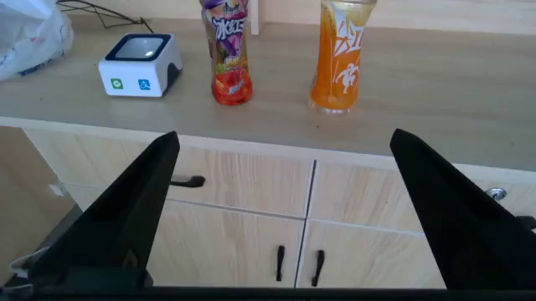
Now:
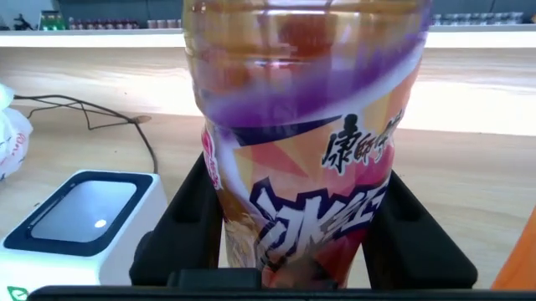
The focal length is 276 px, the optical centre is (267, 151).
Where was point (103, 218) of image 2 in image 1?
[149, 51]
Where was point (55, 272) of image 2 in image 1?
[135, 68]
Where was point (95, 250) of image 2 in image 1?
[151, 59]
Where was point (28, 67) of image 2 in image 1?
out of view
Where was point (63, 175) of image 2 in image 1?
[102, 52]
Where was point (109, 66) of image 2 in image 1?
out of view
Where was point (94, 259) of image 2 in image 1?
[152, 61]
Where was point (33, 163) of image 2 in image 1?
[77, 47]
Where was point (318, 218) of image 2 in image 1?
moved
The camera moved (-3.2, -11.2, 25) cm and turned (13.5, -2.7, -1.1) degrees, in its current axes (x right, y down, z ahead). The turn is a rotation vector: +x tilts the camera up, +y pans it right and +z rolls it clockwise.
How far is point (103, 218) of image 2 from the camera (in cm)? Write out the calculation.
In image 1: (149, 51)
Lens distortion: small
With the camera's turn undone = (149, 51) rotated by (-13.5, 2.7, 1.1) degrees = (171, 119)
Parallax in y = 119 − 218 = -99 px
Pixels from centre = 119 − 151 = -32 px
Depth = (focal length × move down − pixels from centre × move ahead) / parallax = (276 × (-11.2) − (-32) × 25) / (-99) = (-3091.2 − (-800)) / (-99) = -2291.2 / (-99) = 23.1 cm
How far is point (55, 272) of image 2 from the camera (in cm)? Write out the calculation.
In image 1: (135, 68)
Lens distortion: small
With the camera's turn undone = (135, 68) rotated by (-13.5, 2.7, 1.1) degrees = (157, 134)
Parallax in y = 134 − 272 = -138 px
Pixels from centre = 134 − 151 = -17 px
Depth = (focal length × move down − pixels from centre × move ahead) / parallax = (276 × (-11.2) − (-17) × 25) / (-138) = (-3091.2 − (-425)) / (-138) = -2666.2 / (-138) = 19.3 cm
